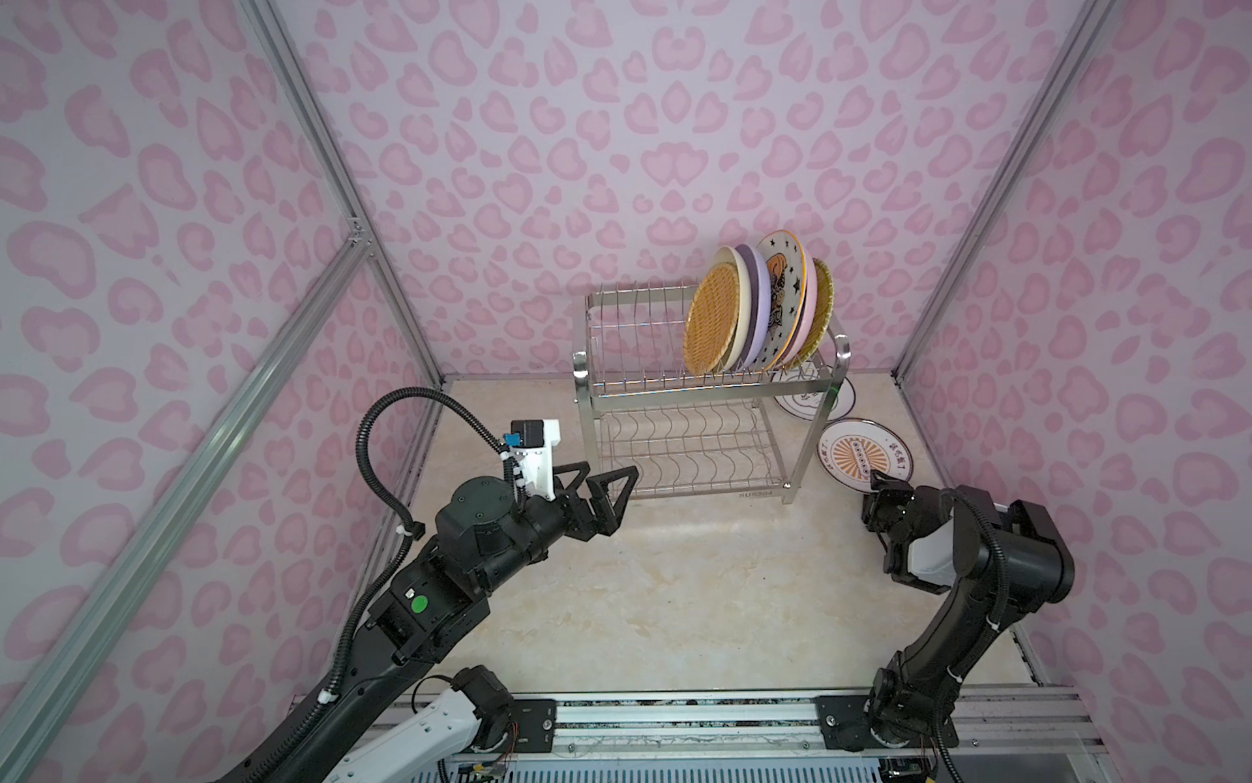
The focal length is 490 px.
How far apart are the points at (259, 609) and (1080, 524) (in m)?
1.27
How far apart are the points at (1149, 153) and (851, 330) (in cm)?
55.7
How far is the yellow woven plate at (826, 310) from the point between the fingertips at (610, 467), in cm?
38.1
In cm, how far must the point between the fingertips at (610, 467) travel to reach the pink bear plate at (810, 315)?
34.7
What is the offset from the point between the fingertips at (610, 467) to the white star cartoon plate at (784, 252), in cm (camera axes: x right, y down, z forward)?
25.6, -31.5, 11.4
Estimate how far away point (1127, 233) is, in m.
0.70
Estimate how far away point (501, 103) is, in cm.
81.1
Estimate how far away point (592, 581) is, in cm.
90.2
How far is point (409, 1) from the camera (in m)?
0.71
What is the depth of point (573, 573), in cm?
90.8
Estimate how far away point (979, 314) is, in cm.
99.8
